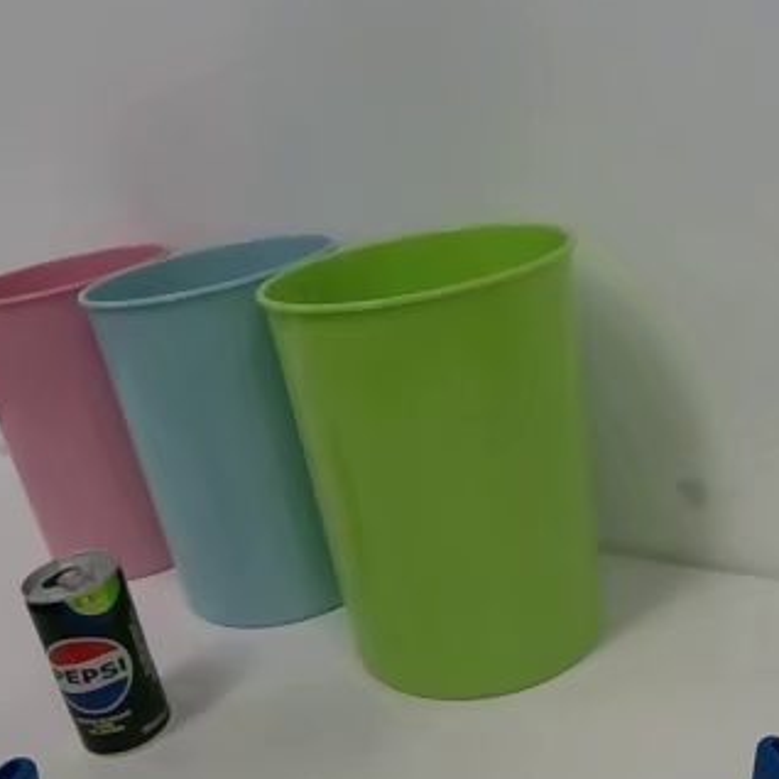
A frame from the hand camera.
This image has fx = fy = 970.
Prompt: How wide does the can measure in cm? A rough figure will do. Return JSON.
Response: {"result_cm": 5}

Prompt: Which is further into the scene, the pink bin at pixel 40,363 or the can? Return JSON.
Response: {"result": "pink bin"}

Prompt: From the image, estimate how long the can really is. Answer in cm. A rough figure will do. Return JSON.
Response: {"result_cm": 11}

